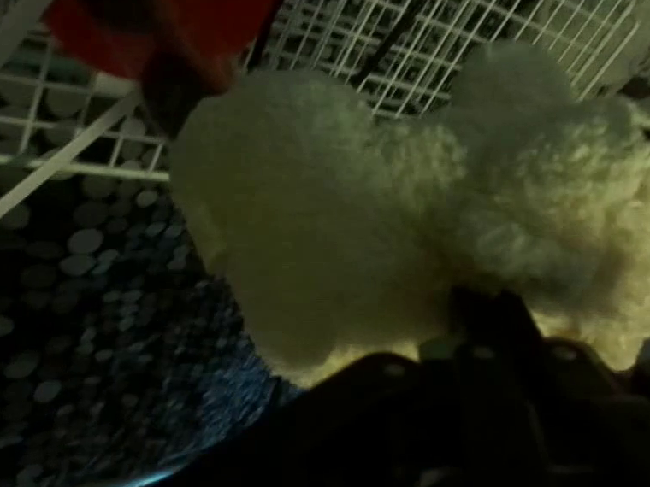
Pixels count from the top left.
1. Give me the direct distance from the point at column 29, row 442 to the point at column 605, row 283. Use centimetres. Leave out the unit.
114.2
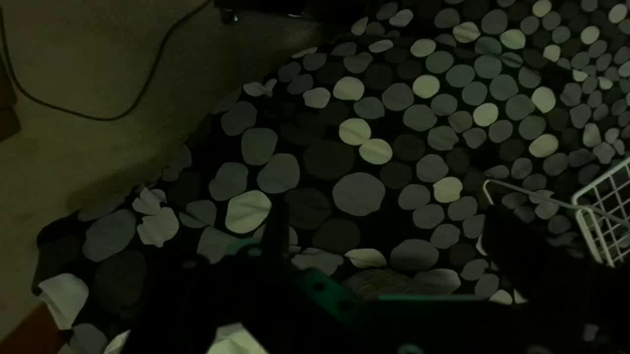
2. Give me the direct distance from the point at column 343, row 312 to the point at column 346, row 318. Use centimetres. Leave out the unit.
0.3
